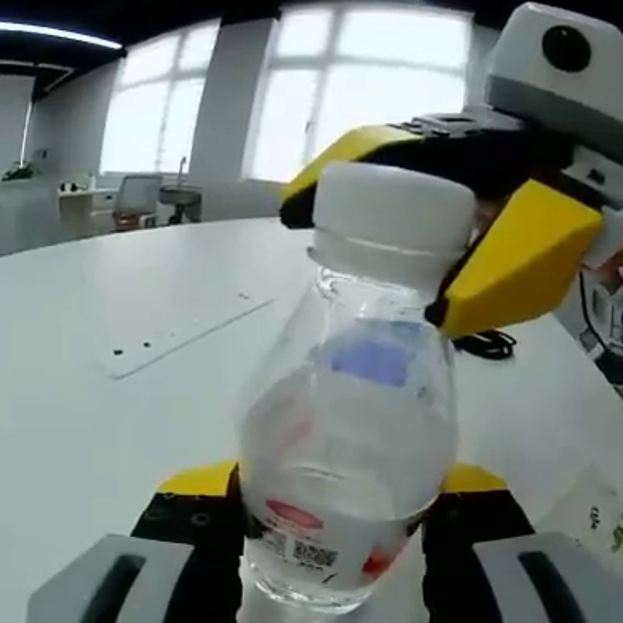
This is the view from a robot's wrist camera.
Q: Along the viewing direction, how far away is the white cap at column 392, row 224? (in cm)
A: approx. 5.8 cm
